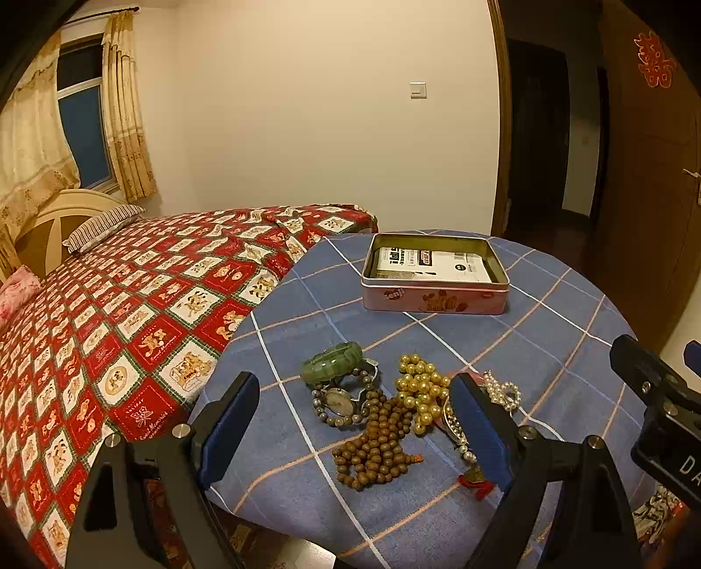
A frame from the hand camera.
The picture puts the point at (248, 379) at a depth of 0.3 ft.
Looking through the camera, the point at (375, 204) is about 5.2 ft away.
The vector from the point at (370, 520) to the point at (200, 109) has a length of 8.2 ft.
In camera coordinates, the point at (210, 458) has a depth of 0.2 ft.
As for the point at (370, 520) and the point at (377, 177), the farther away is the point at (377, 177).
The distance from the camera to the point at (288, 140) comes out to 4.9 ft.
The camera is separated from the point at (200, 109) by 4.9 ft.
